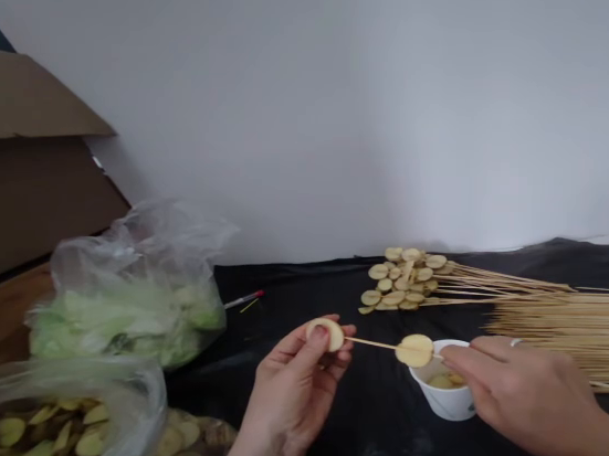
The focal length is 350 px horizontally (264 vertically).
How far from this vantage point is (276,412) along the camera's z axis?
245 millimetres

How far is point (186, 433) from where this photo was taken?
0.329 metres

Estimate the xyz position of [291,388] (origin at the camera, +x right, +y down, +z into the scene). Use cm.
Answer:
(-1.1, 16.1, 25.7)

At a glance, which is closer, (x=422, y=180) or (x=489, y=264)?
(x=489, y=264)

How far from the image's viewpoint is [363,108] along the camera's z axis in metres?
0.667

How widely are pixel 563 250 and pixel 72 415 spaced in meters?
0.756

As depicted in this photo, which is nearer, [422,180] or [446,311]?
[446,311]

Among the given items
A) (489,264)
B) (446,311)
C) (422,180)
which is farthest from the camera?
(422,180)

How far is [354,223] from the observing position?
2.261 ft

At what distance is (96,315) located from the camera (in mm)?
448

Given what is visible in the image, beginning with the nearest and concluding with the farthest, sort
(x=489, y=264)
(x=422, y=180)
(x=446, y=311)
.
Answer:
(x=446, y=311) → (x=489, y=264) → (x=422, y=180)

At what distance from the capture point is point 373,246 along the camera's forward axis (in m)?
0.693

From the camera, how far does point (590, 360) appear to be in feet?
0.985

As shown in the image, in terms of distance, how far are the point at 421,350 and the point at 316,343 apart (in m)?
0.090

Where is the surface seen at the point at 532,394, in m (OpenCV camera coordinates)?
(0.134, 0.132, 0.166)

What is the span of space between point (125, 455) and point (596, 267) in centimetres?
65.6

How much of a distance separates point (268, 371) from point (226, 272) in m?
0.512

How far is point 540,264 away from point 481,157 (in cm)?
28.2

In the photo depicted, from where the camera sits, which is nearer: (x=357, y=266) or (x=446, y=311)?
(x=446, y=311)

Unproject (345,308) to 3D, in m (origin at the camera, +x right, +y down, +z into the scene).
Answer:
(0.067, 0.176, 0.559)

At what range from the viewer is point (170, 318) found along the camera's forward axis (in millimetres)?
471

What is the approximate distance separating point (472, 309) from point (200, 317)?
1.291 feet

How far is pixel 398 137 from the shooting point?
646 millimetres
